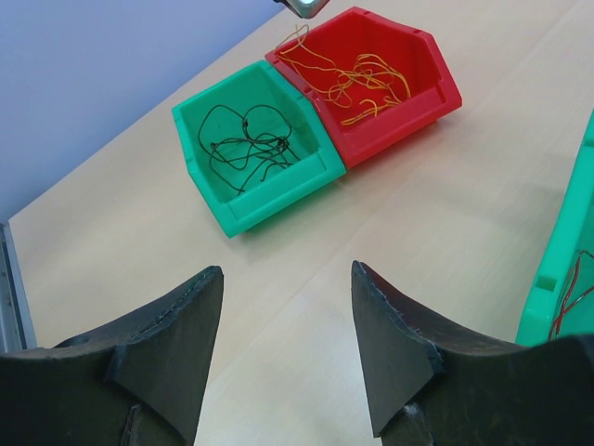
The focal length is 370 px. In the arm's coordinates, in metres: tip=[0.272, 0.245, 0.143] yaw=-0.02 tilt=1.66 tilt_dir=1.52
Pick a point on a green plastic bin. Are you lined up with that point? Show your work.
Green plastic bin: pixel (258, 85)
Going straight down, the gripper lands at: (359, 386)
Error right in the image ~ -0.057 m
Error up in the image ~ 0.308 m
Image right, in the arm's axes = (cos(yaw), sin(yaw)) = (cos(-0.02), sin(-0.02)) = (1.000, -0.020)
Image up, in the arm's axes = (-sin(yaw), cos(yaw)) = (0.020, 1.000)
Move = error right * image right + error up * image up = -0.057 * (1.000, -0.020) + 0.308 * (0.020, 1.000) = (-0.051, 0.309) m
Goal = tip + move = (0.272, 0.245) + (-0.051, 0.309) = (0.221, 0.554) m
Distance to move = sqrt((-0.051)**2 + 0.309**2) = 0.313 m
Lined up (within 0.02 m)? 0.313 >= 0.02, so no
